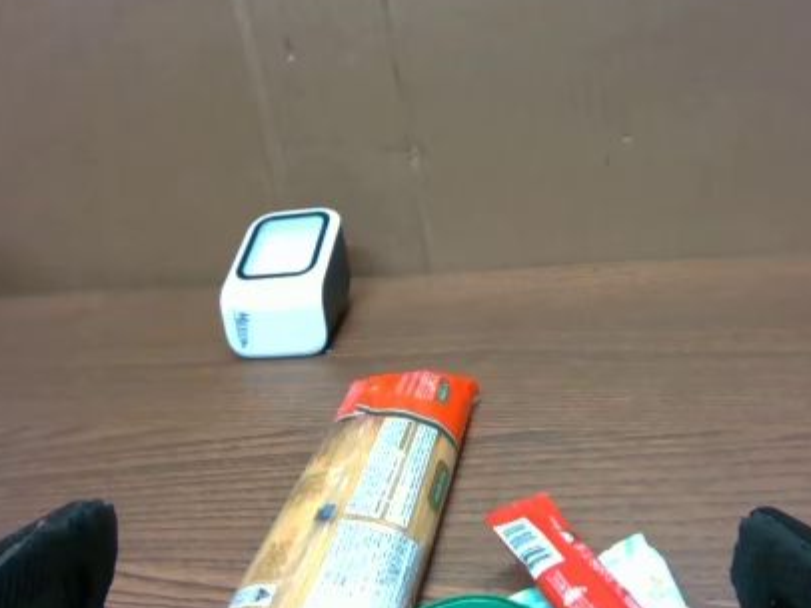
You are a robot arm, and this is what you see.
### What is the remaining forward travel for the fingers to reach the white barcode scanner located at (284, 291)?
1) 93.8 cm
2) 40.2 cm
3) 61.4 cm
2) 40.2 cm

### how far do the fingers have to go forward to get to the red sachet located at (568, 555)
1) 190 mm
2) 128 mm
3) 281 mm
2) 128 mm

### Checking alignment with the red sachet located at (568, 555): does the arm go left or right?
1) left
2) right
2) right

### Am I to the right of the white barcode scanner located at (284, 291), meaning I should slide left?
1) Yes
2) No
1) Yes

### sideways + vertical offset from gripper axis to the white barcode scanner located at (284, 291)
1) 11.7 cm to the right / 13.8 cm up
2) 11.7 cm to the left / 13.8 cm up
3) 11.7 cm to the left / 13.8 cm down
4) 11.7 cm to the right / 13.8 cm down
3) 11.7 cm to the left / 13.8 cm down

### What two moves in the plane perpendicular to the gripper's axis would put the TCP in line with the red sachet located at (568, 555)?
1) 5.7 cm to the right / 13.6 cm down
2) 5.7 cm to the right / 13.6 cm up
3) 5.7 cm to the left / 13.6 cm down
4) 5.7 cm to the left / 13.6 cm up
1) 5.7 cm to the right / 13.6 cm down

